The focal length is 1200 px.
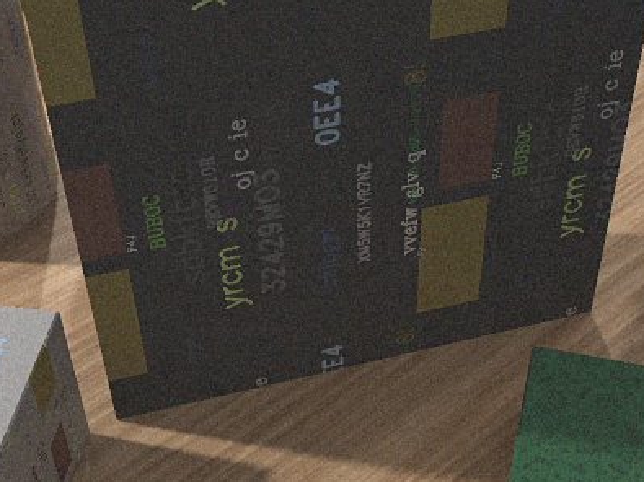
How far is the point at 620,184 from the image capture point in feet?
1.962

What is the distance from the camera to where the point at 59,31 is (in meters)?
0.366

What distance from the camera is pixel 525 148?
45.5 cm

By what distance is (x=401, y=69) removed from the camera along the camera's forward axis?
41.2 cm

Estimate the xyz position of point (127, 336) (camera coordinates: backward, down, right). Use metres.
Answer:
(-0.470, 0.037, -0.075)

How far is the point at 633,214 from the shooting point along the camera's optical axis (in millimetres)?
583

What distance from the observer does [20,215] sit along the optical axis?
57.3 centimetres

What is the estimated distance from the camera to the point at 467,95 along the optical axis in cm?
42.8

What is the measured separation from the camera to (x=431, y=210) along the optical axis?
0.466 metres

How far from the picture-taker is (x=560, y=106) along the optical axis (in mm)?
444
